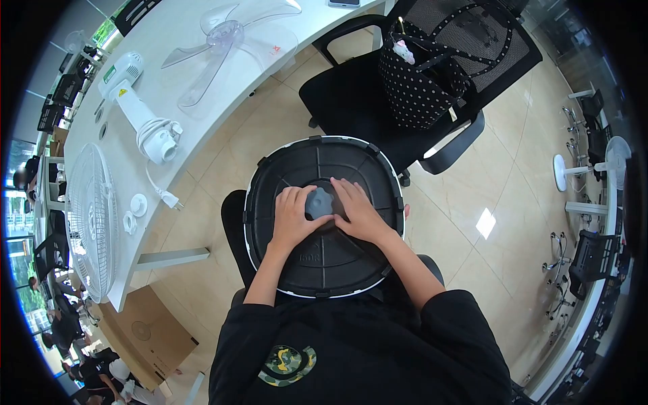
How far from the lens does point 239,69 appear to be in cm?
33.5

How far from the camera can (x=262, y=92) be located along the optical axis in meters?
1.128

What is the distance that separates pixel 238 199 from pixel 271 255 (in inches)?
8.80

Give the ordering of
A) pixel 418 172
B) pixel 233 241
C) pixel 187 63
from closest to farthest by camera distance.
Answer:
1. pixel 187 63
2. pixel 233 241
3. pixel 418 172

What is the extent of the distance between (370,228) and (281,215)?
0.639 ft

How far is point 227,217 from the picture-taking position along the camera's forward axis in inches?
22.35

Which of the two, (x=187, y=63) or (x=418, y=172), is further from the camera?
(x=418, y=172)

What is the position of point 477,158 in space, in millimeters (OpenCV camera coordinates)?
(1065, -336, 1117)

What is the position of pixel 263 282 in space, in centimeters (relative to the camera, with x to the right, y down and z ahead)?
(-12.9, 16.1, 40.9)

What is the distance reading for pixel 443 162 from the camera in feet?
1.567

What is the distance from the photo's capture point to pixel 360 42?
1.023m

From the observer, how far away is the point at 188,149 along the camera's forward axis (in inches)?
13.20

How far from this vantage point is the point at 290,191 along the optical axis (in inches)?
18.22

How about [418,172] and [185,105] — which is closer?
[185,105]

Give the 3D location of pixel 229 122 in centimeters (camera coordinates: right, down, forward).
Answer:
(-59.2, -53.1, 112.5)

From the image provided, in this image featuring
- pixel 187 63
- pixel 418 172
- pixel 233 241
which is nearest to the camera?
pixel 187 63

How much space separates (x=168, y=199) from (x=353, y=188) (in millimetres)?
403

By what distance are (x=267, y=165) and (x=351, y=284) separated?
0.368 meters

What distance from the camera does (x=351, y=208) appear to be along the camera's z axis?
439 millimetres

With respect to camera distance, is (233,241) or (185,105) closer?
(185,105)

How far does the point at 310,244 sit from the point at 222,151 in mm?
971

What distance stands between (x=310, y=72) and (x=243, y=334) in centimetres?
141.0

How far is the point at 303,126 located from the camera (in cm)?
112.8
